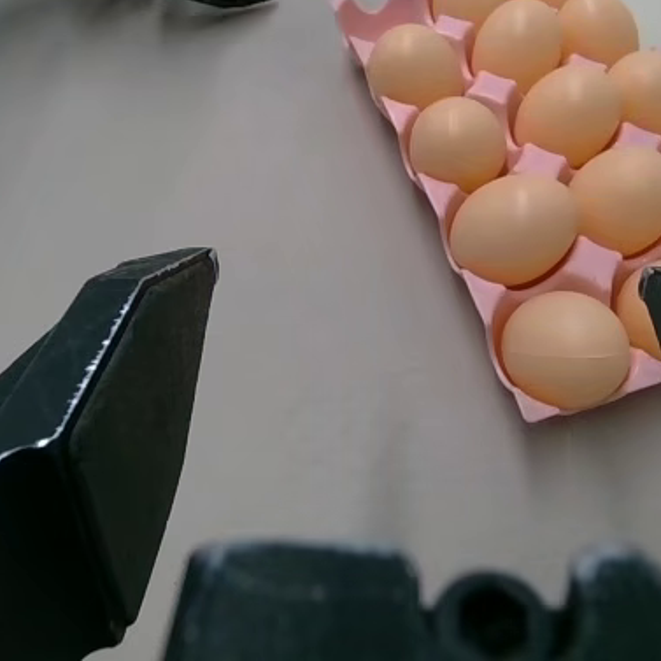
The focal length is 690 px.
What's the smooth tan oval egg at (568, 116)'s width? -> The true width of the smooth tan oval egg at (568, 116) is 3.8 cm.
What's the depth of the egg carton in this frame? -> The range from the camera to the egg carton is 24.2 cm.
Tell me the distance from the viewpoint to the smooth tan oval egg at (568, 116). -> The photo places the smooth tan oval egg at (568, 116) at a depth of 27.4 cm.
